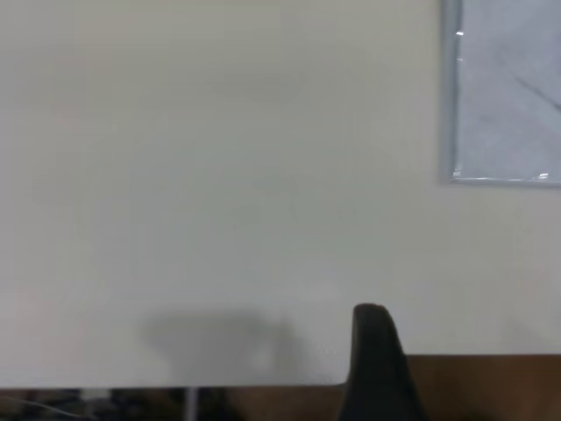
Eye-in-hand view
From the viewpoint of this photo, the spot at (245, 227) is 48 cm away.
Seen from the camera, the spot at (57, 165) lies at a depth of 48 cm.
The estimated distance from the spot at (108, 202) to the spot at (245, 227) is 12 cm.
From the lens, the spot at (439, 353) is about 47 cm away.
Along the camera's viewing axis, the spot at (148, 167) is 48 cm out.
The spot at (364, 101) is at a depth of 52 cm.
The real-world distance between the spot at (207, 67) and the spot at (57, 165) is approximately 16 cm.
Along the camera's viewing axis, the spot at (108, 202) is 47 cm out.
